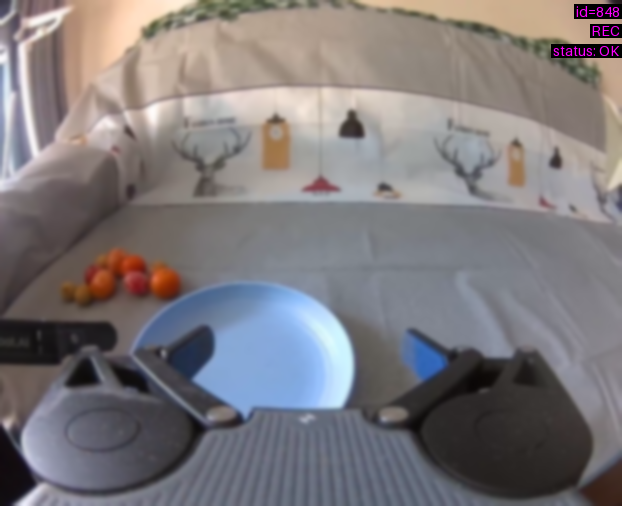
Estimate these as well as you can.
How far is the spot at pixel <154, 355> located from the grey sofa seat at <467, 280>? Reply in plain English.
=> The straight-line distance between the spot at pixel <154, 355> and the grey sofa seat at <467, 280> is 37.6 centimetres.
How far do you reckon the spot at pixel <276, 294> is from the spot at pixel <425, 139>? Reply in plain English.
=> The real-world distance between the spot at pixel <276, 294> and the spot at pixel <425, 139> is approximately 52.1 centimetres.
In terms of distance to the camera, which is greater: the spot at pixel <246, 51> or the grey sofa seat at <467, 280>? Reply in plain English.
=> From the camera's viewpoint, the farther of the spot at pixel <246, 51> and the grey sofa seat at <467, 280> is the spot at pixel <246, 51>.
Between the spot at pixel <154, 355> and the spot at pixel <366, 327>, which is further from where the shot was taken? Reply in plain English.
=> When the spot at pixel <366, 327> and the spot at pixel <154, 355> are compared by camera distance, the farther is the spot at pixel <366, 327>.
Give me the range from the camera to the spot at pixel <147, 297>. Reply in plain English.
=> Looking through the camera, the spot at pixel <147, 297> is about 32.9 centimetres away.
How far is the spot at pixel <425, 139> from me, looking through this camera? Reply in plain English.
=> The camera depth at the spot at pixel <425, 139> is 59.0 centimetres.
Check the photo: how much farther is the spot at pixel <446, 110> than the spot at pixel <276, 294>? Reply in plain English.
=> The difference in camera distance, the spot at pixel <446, 110> minus the spot at pixel <276, 294>, is 25.5 centimetres.
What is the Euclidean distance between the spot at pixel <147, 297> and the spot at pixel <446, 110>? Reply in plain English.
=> distance from the spot at pixel <147, 297> to the spot at pixel <446, 110> is roughly 70.0 centimetres
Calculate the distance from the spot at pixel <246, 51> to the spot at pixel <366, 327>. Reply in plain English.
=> Between the spot at pixel <246, 51> and the spot at pixel <366, 327>, the distance is 62.4 centimetres.
